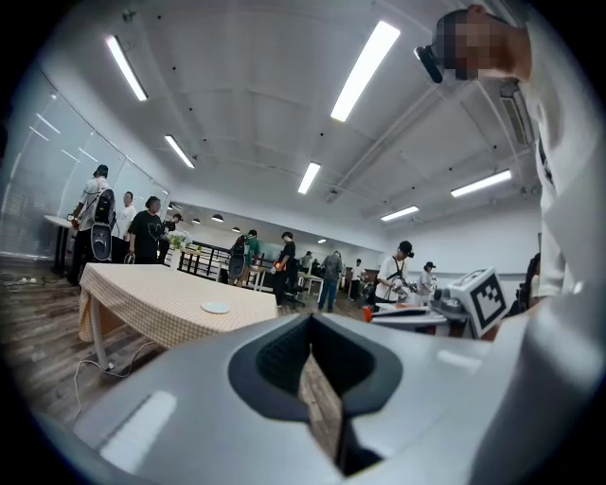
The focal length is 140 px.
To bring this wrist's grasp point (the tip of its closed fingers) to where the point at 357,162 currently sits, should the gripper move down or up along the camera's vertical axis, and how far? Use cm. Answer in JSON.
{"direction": "up", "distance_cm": 172.8}

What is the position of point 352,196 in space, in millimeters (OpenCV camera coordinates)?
(1488, -1407, 4271)

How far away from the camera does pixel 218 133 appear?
8.915 feet

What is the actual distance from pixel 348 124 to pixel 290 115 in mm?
1126

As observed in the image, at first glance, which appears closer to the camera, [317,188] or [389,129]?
[389,129]

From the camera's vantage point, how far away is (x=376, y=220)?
5163 mm

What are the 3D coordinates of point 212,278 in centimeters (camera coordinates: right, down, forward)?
(-272.3, 108.5, 369.6)

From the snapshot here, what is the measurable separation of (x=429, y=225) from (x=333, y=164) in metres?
3.528

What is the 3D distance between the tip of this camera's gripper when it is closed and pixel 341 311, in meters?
4.008

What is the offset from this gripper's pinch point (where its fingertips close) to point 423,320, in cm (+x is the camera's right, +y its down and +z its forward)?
(13.4, 4.3, 2.0)

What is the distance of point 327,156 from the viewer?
306.1cm

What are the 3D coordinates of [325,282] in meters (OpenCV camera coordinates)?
(0.507, 1.069, 3.557)

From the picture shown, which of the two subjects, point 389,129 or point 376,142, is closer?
point 389,129

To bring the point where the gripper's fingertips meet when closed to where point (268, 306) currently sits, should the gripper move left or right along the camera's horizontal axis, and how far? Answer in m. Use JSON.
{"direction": "left", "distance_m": 0.263}

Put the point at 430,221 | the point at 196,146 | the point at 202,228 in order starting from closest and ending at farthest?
the point at 196,146 < the point at 430,221 < the point at 202,228

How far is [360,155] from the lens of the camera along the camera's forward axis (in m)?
2.735

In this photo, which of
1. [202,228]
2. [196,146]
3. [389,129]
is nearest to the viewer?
[389,129]

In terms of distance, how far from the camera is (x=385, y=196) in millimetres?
3682

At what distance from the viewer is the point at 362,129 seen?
2086 millimetres

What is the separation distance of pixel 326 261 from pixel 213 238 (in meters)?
5.029

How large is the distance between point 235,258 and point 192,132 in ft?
10.805

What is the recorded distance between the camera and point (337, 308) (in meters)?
3.781

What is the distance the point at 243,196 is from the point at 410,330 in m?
4.775

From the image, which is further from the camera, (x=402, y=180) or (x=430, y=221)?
(x=430, y=221)

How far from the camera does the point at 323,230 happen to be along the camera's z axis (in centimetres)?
461.6

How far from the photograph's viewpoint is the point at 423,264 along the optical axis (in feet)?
11.841

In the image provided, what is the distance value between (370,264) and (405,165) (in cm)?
389.4
